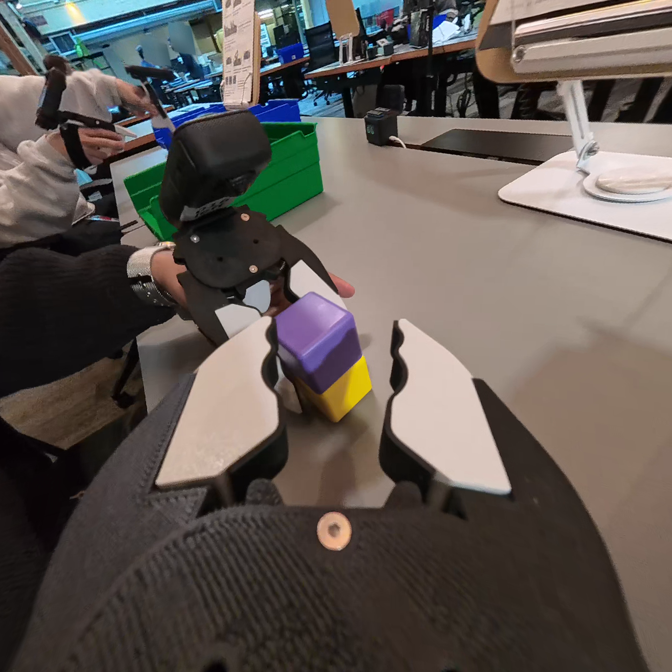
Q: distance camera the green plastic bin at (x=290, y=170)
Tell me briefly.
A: 17.9 inches.
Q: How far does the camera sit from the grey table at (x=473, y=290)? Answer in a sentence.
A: Its depth is about 10.6 inches.
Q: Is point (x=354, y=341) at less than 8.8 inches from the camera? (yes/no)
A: Yes.
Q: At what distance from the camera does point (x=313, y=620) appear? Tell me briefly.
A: Somewhere near 1.6 inches.
